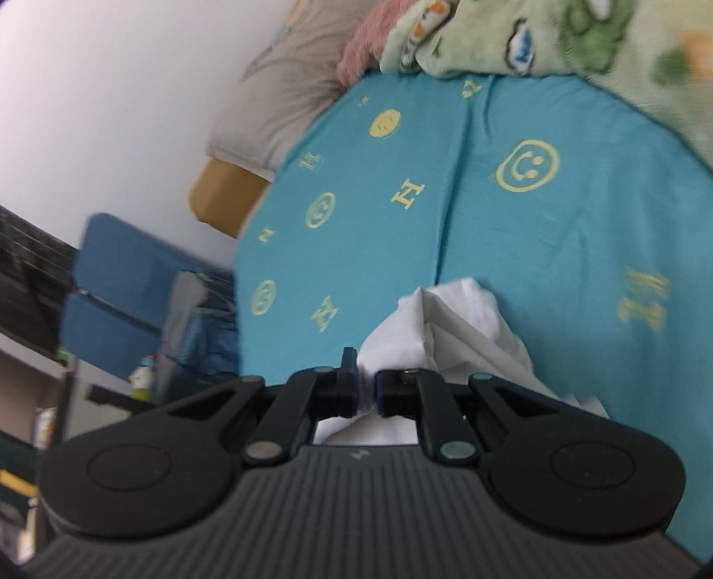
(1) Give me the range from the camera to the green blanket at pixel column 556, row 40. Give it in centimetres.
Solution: 26.3 cm
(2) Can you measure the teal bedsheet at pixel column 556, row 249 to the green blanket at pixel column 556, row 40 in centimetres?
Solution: 25.7 cm
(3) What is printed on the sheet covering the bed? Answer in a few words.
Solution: Yellow smiley faces and letters
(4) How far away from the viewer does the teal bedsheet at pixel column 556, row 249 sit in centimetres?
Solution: 25.1 cm
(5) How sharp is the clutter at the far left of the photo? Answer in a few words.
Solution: Somewhat blurry
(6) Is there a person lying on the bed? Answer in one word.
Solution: No
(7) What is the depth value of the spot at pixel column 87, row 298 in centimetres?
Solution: 104.9 cm
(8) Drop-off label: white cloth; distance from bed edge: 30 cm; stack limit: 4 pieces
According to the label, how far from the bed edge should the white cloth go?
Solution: The white cloth should go 30 cm from the bed edge.
